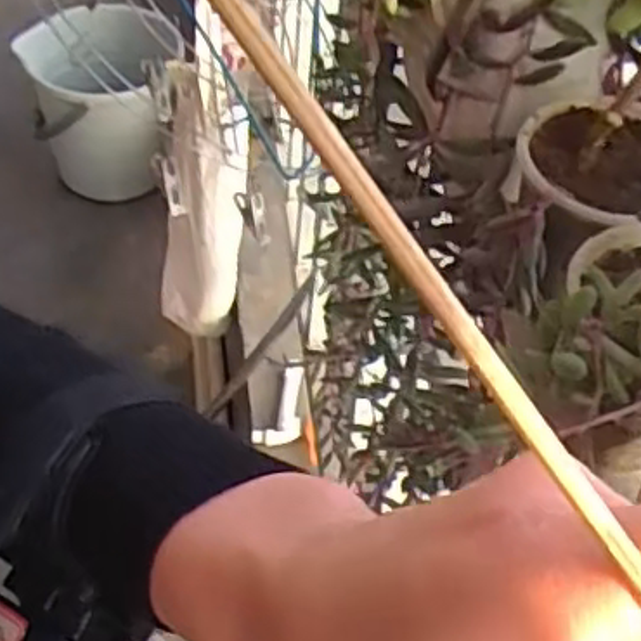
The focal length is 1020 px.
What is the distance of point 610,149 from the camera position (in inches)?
15.33

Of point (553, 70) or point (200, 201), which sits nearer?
point (553, 70)

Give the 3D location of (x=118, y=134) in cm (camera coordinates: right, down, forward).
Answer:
(-33.3, -30.7, 168.6)

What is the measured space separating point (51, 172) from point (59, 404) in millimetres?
1646

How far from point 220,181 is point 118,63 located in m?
0.522

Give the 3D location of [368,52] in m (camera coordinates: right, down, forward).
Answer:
(0.022, -0.126, 0.488)

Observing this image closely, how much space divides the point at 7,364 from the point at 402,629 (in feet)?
0.552

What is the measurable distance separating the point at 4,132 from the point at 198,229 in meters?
0.730

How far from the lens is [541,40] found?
1.326 feet

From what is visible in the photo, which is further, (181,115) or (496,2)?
(181,115)

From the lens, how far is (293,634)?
20.8cm

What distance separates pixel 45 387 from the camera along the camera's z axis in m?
0.290

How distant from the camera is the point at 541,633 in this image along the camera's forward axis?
0.517 feet

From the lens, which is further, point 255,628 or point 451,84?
point 451,84

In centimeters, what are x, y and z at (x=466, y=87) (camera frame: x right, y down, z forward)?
(6.0, -9.6, 42.7)

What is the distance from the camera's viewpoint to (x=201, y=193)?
1.300 meters

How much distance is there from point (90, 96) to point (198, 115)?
44.6 cm

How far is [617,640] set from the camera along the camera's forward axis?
156mm

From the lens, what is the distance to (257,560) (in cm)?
22.2

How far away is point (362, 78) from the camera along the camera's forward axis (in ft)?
1.670

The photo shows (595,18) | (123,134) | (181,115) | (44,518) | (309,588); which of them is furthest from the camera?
(123,134)

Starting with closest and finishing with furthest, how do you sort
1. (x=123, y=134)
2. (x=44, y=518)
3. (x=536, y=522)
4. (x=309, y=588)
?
(x=536, y=522)
(x=309, y=588)
(x=44, y=518)
(x=123, y=134)

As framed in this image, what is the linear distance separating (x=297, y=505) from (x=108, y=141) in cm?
155.6
